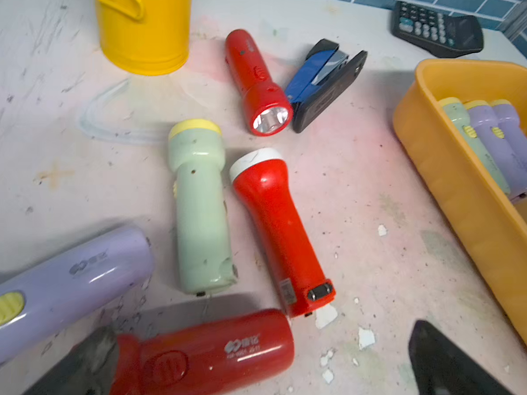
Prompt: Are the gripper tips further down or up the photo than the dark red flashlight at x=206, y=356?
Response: Up

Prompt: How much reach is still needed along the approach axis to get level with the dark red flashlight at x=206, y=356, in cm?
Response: 3.6 centimeters

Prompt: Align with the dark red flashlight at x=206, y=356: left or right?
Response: Left

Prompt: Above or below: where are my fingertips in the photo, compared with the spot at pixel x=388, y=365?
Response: Above

